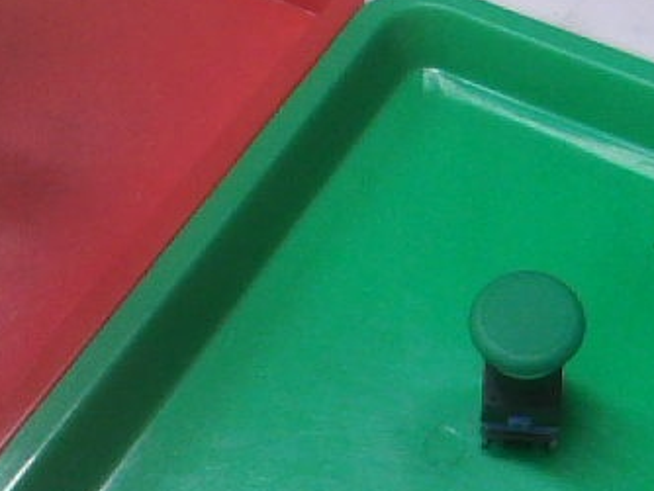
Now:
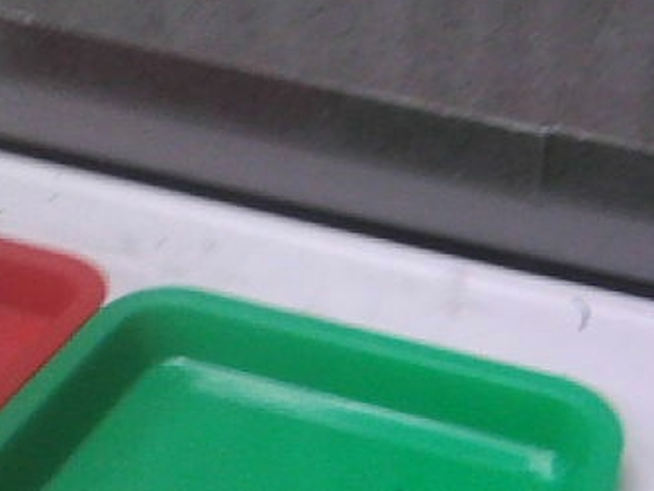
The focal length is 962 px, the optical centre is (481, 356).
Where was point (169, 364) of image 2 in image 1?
[425, 76]
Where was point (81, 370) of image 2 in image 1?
[349, 78]
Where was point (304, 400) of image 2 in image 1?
[566, 128]
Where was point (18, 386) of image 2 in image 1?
[291, 91]
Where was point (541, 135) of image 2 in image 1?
out of view
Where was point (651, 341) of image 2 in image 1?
out of view
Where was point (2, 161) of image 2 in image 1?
out of view
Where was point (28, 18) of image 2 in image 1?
out of view
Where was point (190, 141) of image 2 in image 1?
out of view
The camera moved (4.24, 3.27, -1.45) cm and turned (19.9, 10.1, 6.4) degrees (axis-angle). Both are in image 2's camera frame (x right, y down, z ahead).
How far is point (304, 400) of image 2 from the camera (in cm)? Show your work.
In image 1: (566, 128)
Lens distortion: small
With the camera's turn undone = (566, 128) rotated by (-19.9, -10.1, -6.4) degrees = (388, 468)
Disparity in x = 388 − 304 = 84 px
Pixels from centre = 388 − 481 = -93 px
Depth = (focal length × move right − pixels from centre × move ahead) / disparity = (962 × 4.24 − (-93) × (-1.45)) / 84 = (4078.88 − 134.85) / 84 = 3944.03 / 84 = 47.0 cm
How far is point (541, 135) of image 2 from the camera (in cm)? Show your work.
In image 1: out of view, so can't triangulate
Depth by eye ≈ 51.4 cm
